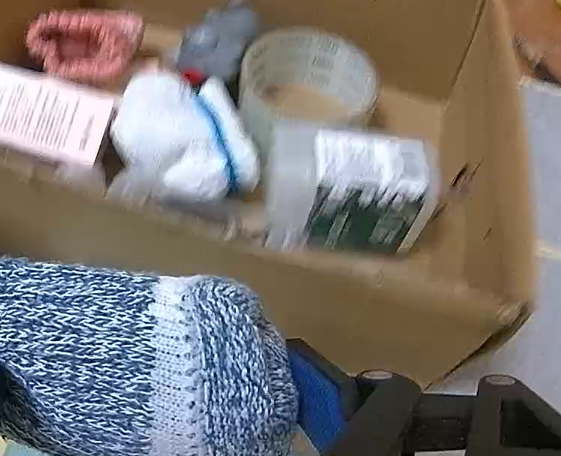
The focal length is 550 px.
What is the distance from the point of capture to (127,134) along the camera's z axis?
282mm

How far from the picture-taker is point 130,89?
0.299 m

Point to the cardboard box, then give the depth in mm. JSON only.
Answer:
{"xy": [318, 294], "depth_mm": 199}

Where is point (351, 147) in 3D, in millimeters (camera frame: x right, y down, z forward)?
(35, -38, 267)

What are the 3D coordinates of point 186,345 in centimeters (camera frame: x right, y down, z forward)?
(-1.8, 2.3, 10.8)

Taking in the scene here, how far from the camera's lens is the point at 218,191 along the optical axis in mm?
288

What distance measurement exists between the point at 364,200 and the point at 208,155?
0.083 meters

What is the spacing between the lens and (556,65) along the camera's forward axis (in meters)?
0.457

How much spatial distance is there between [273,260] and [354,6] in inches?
8.75

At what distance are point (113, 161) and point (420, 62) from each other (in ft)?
0.704

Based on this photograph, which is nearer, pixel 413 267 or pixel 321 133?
pixel 321 133

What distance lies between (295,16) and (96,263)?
22.0cm

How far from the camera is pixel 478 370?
28.6cm

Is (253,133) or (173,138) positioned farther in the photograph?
(253,133)

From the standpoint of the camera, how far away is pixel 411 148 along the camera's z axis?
0.274 m

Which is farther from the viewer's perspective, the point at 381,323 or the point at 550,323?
the point at 550,323

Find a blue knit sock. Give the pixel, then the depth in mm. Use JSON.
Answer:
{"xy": [131, 369], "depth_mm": 105}

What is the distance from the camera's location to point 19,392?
0.104 m

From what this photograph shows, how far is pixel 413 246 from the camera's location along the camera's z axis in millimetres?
318
